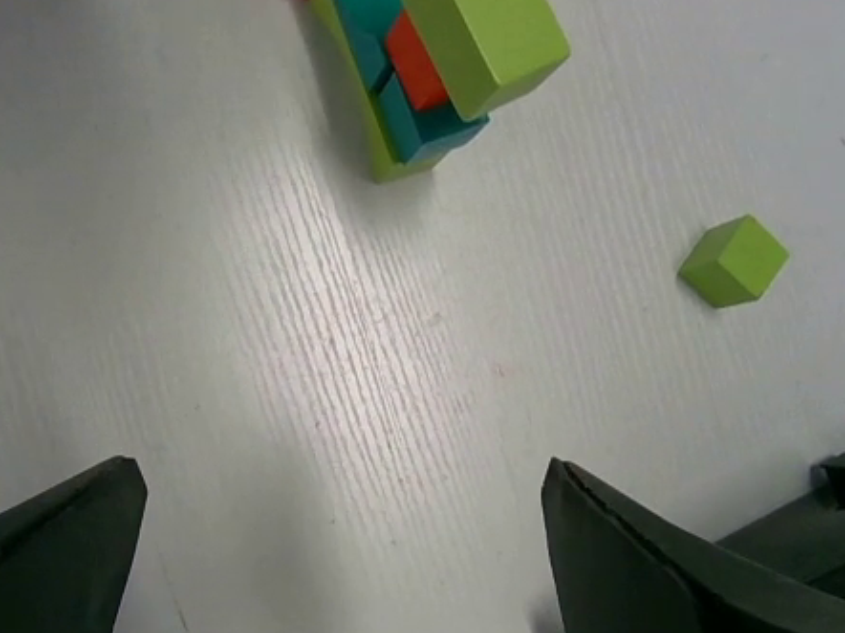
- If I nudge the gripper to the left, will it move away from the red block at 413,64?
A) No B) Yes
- B)
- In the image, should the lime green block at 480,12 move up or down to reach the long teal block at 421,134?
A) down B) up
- A)
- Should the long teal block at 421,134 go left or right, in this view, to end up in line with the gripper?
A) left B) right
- A)
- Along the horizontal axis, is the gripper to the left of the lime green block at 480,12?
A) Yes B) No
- A)
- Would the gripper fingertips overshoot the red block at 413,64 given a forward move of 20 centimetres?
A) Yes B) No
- A)
